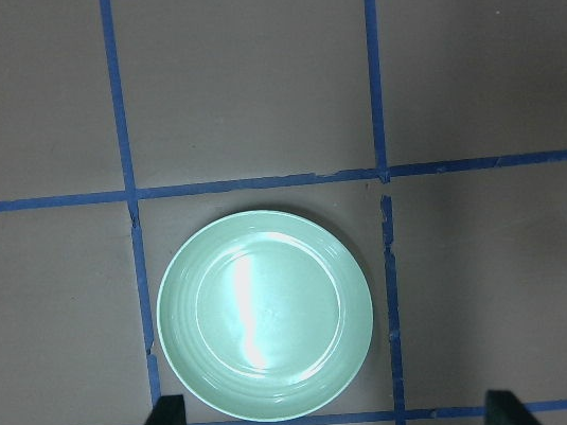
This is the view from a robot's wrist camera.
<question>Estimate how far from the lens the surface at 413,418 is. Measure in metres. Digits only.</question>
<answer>0.482</answer>
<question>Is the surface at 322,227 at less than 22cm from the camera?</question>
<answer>No.</answer>
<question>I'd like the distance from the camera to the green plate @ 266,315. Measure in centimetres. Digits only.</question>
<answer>47.8</answer>
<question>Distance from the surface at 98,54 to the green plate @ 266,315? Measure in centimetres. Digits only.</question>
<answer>29.5</answer>
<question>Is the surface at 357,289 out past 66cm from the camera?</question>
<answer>No.</answer>
